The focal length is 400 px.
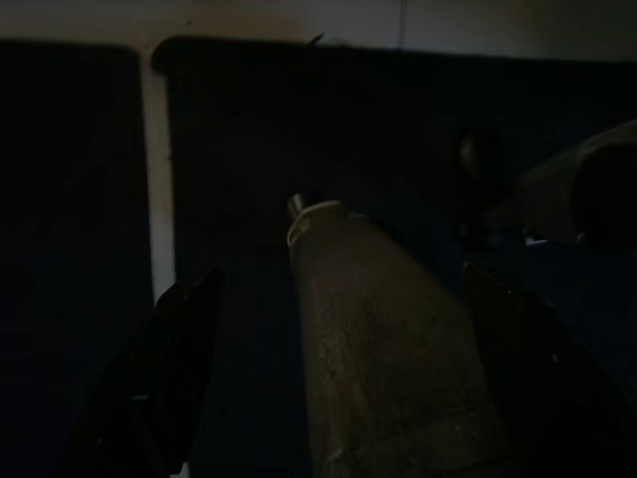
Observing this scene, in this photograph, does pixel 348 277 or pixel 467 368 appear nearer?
pixel 467 368

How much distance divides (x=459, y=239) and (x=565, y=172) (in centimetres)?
27.5

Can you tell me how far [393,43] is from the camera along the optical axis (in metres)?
0.56

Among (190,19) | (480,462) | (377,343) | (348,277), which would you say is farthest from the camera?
(190,19)

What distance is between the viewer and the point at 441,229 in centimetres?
58.8

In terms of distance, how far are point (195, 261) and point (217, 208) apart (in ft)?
0.27

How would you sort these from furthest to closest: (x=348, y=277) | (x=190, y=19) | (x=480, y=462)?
(x=190, y=19) → (x=348, y=277) → (x=480, y=462)

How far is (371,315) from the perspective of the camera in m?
0.13

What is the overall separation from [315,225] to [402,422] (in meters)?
0.16

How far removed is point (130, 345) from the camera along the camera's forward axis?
75 millimetres

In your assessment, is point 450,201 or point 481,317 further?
point 450,201

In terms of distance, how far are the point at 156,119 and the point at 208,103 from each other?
0.07 m

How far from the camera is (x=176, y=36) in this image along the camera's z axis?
1.735 feet

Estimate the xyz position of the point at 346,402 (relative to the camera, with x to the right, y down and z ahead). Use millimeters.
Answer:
(7, 42, 103)

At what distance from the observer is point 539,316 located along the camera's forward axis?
78 millimetres

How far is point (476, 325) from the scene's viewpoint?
0.313 ft

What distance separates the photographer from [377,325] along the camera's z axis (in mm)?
121

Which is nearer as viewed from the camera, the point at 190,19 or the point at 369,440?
the point at 369,440

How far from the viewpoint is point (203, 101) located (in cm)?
54.8

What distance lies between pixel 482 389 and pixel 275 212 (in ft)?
1.64

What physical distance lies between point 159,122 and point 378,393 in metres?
0.54

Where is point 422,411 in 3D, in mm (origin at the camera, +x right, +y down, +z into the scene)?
(24, 40, 92)

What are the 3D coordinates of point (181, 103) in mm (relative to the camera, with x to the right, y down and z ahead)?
(-189, -189, 544)
